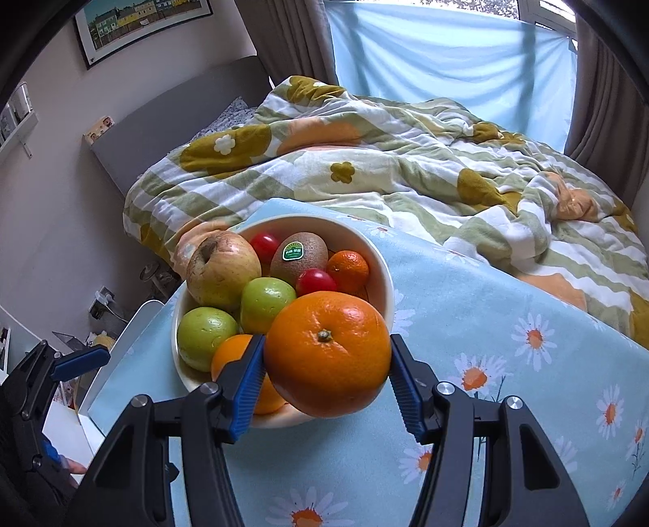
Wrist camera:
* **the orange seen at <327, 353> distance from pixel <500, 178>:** 74.4cm
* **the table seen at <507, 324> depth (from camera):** 17.3cm
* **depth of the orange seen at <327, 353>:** 9.1cm
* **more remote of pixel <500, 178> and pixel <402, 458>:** pixel <500, 178>
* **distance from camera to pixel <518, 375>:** 14.7cm
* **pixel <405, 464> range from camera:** 13.4cm
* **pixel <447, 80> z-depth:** 83.4cm
